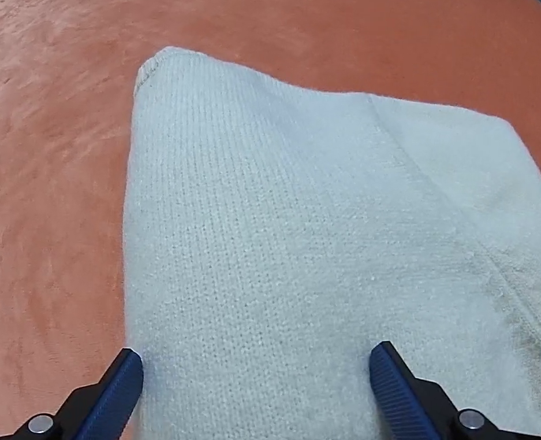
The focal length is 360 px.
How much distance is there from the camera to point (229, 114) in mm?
172

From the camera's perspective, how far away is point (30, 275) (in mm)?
193

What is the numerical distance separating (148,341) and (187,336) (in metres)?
0.016

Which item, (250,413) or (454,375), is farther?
(454,375)

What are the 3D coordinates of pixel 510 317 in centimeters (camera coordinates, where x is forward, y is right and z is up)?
(13.8, 11.6, -4.3)

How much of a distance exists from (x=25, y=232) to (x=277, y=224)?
191 mm

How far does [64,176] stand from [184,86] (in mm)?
129

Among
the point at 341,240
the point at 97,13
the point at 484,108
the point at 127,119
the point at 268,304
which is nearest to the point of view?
the point at 268,304

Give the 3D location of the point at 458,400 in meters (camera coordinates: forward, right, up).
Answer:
(0.112, 0.075, -0.068)

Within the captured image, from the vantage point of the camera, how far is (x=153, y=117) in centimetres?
17.3

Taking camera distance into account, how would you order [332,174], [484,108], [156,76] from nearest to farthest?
[332,174]
[156,76]
[484,108]

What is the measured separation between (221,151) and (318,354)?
0.095 meters

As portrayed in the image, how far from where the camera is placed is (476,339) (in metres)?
0.129

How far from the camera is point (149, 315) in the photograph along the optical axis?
119 mm

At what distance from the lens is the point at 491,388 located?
11.8 centimetres

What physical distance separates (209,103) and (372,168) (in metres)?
0.088

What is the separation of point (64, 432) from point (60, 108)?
308 mm

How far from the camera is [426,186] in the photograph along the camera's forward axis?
0.556ft

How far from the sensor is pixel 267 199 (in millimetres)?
143

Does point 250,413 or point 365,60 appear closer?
point 250,413

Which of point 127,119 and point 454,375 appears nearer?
point 454,375

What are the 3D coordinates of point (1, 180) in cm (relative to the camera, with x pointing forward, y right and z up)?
(23.5, -22.4, 4.0)

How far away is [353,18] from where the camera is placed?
0.400m
